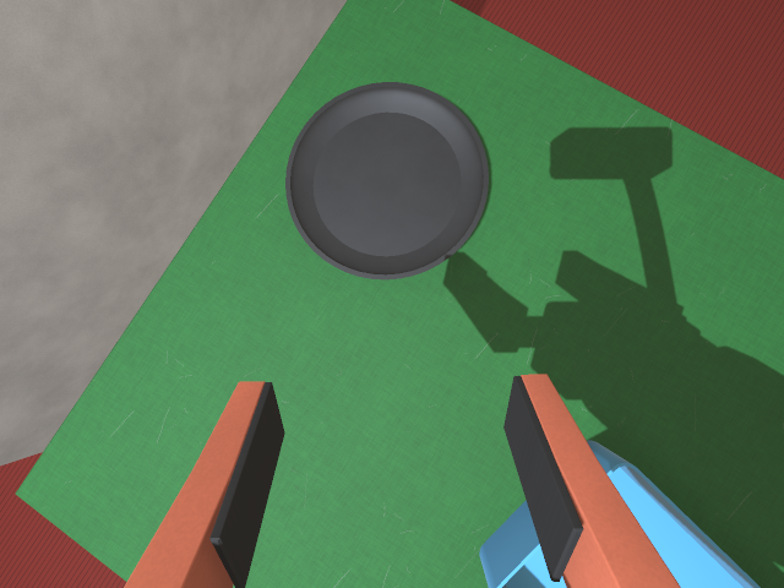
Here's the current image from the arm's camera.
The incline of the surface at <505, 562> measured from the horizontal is 90°.
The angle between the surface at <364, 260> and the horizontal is 23°.
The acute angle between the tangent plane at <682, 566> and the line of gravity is 90°.
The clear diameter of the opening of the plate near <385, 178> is 0.165 meters.
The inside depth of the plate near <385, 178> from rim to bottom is 0.010 meters.
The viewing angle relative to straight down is 6°.
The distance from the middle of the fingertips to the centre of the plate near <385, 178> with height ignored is 0.152 meters.
